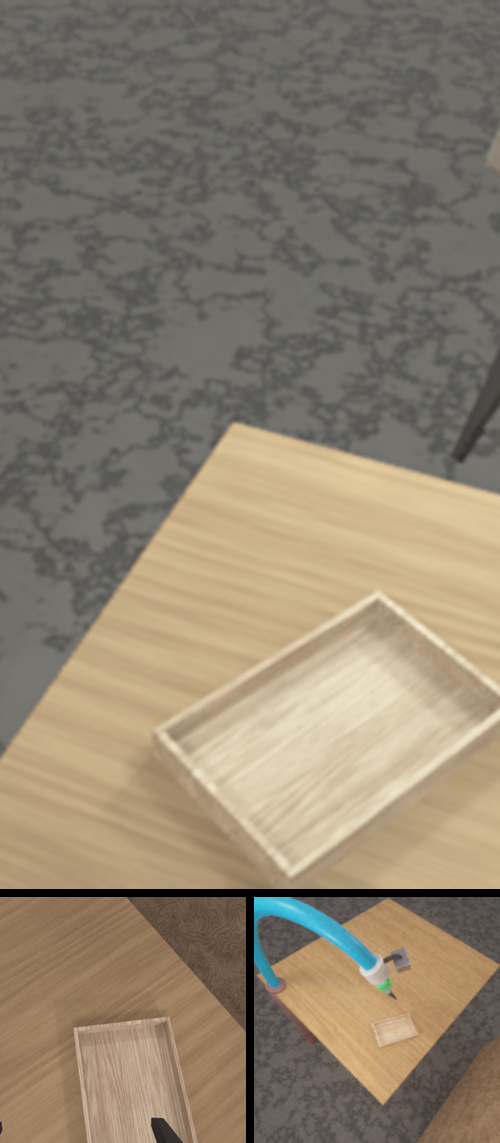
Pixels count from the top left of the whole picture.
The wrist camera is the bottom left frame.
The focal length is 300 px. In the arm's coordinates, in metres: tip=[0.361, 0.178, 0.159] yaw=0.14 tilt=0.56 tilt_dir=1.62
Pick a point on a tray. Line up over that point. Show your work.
Tray: pixel (131, 1081)
Going straight down, the gripper lands at: (75, 1117)
Gap right in the image ≈ 0.064 m
Gap up in the image ≈ 0.037 m
Image right, in the arm's axes = (cos(yaw), sin(yaw)) = (cos(0.14), sin(0.14)) = (0.990, 0.140)
Image up, in the arm's axes = (-sin(yaw), cos(yaw)) = (-0.140, 0.990)
Move = gap right * image right + gap up * image up = 0.064 * (0.990, 0.140) + 0.037 * (-0.140, 0.990) = (0.058, 0.046) m
Target = tip + move = (0.361, 0.178) + (0.058, 0.046) = (0.419, 0.224) m
Length of the move = sqrt(0.058^2 + 0.046^2) = 0.074 m
Lined up to begin with (within 0.02 m)? 0.074 >= 0.02, so no
